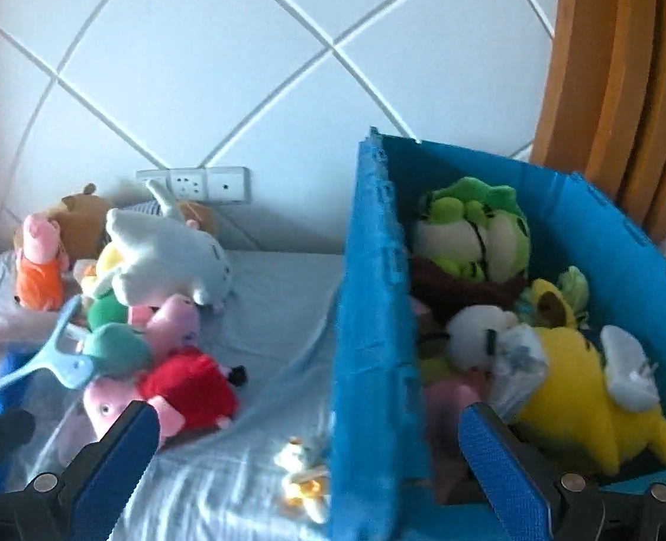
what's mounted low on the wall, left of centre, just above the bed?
white electrical socket panel
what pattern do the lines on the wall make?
The lines cross diagonally, making a diamond tile pattern.
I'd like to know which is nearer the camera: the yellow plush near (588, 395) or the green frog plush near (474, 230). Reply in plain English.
Going with the yellow plush.
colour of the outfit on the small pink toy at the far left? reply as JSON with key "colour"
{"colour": "orange"}
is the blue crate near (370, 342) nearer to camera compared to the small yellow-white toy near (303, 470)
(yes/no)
Yes
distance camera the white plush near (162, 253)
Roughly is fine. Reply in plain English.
Around 49 centimeters.
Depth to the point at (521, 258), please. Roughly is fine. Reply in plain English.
It's about 53 centimeters away.
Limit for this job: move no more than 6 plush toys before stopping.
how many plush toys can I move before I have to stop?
You can move up to 6 plush toys before stopping.
